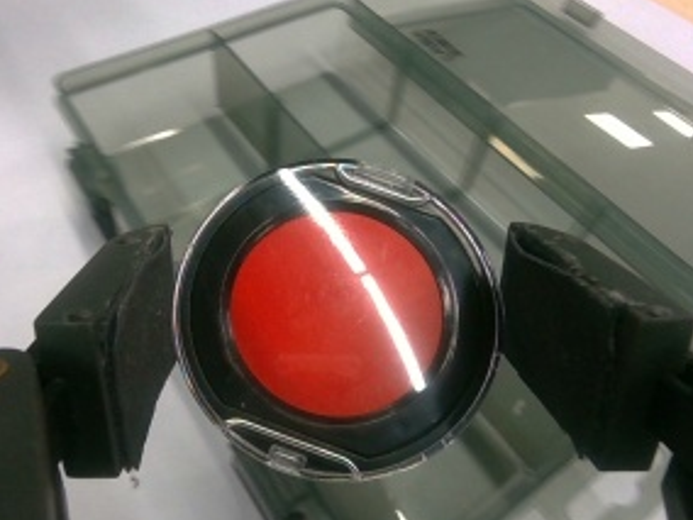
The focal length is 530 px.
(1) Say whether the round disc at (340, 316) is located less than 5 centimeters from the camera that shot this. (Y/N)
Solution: N.
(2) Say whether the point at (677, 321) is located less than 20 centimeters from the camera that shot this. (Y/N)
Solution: Y.
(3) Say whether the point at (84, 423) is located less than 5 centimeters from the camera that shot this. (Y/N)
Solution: N.
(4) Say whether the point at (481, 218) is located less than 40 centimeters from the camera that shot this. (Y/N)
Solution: Y.
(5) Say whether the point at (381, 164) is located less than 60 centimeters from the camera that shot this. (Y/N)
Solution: Y.
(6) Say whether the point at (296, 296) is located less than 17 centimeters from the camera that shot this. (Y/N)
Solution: Y.
